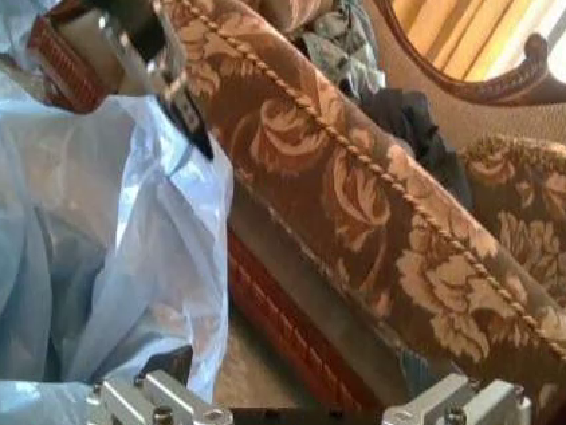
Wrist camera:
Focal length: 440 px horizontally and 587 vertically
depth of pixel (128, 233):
39.3cm
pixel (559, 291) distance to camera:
121.4cm
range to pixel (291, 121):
81.5cm
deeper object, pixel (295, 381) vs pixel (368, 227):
pixel (295, 381)
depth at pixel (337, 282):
78.5cm
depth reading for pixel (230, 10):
88.6cm
